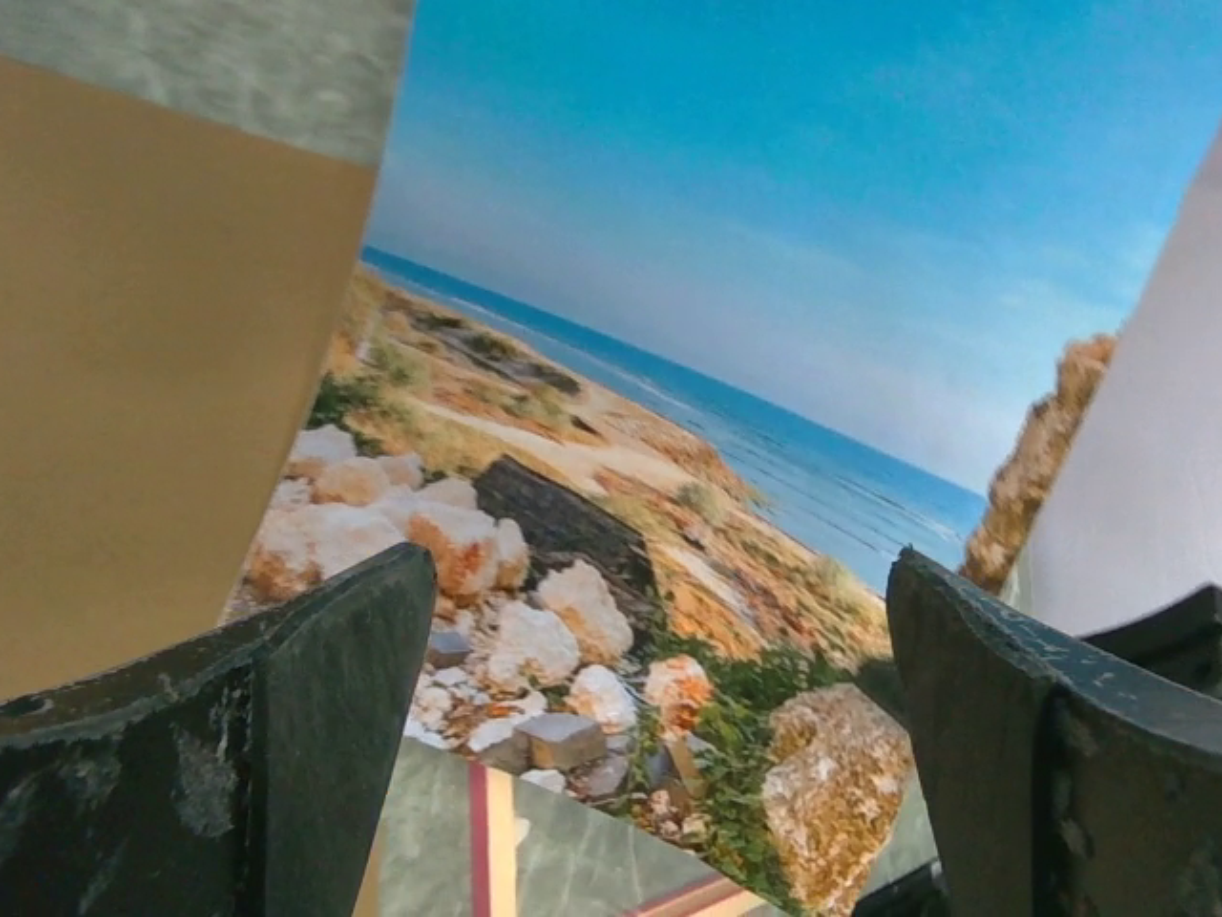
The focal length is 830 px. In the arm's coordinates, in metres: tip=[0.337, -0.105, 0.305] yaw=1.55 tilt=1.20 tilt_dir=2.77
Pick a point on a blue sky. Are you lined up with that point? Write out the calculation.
Blue sky: pixel (841, 195)
Going straight down, the gripper lands at: (240, 585)
Error right in the image ≈ 0.106 m
Error up in the image ≈ 0.126 m
Image right, in the arm's axes = (cos(yaw), sin(yaw)) = (cos(1.55), sin(1.55)) = (0.021, 1.000)
Image up, in the arm's axes = (-sin(yaw), cos(yaw)) = (-1.000, 0.021)
Move = error right × image right + error up × image up = 0.106 × (0.021, 1.000) + 0.126 × (-1.000, 0.021) = (-0.124, 0.109) m
Target = tip + move = (0.337, -0.105) + (-0.124, 0.109) = (0.213, 0.004) m
Distance to move = √((-0.124)² + 0.109²) = 0.165 m
Lined up (within 0.02 m)? 0.165 ≥ 0.02, so no
